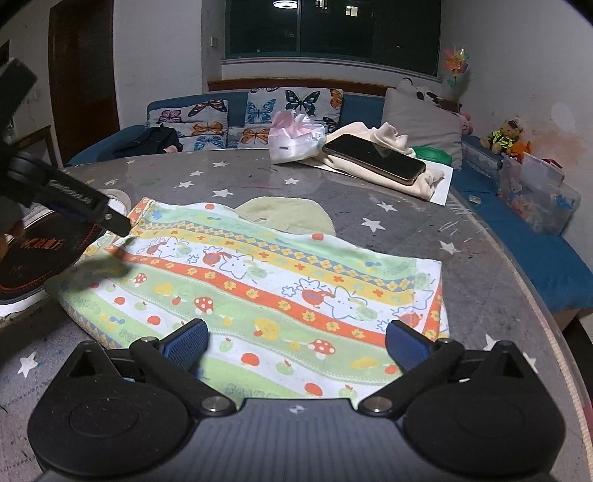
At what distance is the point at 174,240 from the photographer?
0.701 ft

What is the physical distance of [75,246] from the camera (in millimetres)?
257

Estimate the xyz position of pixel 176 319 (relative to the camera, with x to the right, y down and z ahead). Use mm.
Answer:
(-71, 38, 151)

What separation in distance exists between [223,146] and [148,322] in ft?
5.318

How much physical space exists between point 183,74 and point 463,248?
83.78 inches

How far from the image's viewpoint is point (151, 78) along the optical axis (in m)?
1.559

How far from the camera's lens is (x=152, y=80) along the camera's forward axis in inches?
61.85

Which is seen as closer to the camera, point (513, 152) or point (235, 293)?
point (235, 293)

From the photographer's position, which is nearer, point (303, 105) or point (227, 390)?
point (227, 390)

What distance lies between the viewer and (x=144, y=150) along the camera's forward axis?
1258mm

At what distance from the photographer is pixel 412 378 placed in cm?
6.7

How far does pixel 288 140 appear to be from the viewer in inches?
16.13

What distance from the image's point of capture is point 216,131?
5.290 ft

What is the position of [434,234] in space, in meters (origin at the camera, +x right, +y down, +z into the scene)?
(0.157, -0.025, 0.284)

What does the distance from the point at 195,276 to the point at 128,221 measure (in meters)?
0.086

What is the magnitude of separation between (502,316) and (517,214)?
1242 millimetres

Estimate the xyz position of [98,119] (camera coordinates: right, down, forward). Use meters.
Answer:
(-1.821, -1.259, 1.812)

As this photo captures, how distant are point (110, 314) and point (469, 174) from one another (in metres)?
1.830

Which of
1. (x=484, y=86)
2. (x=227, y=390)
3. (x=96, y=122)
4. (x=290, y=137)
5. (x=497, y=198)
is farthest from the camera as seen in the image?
(x=96, y=122)

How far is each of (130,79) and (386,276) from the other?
93.56 inches

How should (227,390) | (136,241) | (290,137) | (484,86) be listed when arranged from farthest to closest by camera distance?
(484,86) → (290,137) → (136,241) → (227,390)

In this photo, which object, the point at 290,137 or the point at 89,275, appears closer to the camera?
the point at 89,275

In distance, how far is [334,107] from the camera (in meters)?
1.554
